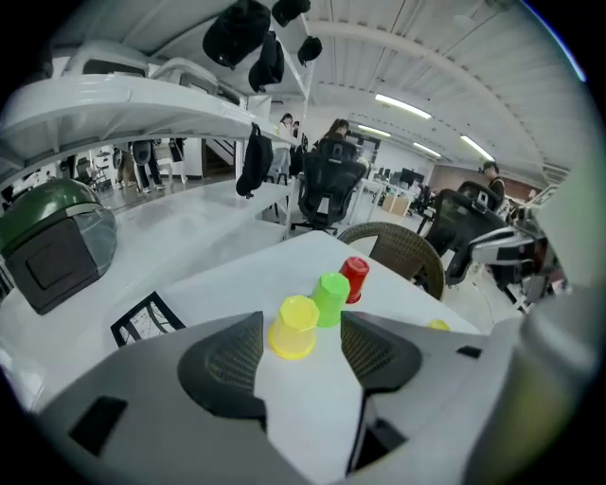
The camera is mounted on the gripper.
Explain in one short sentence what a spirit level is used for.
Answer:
A spirit level is used to check whether a surface is perfectly horizontal or vertical.
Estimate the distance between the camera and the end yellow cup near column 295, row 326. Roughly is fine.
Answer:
147 mm.
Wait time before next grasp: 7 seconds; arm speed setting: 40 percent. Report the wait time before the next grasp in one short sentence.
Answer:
The wait time before the next grasp is 7 seconds.
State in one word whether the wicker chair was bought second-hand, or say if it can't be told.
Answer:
Unknown
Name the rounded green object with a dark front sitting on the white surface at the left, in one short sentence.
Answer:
It looks like a helmet.
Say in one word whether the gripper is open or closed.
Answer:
Open
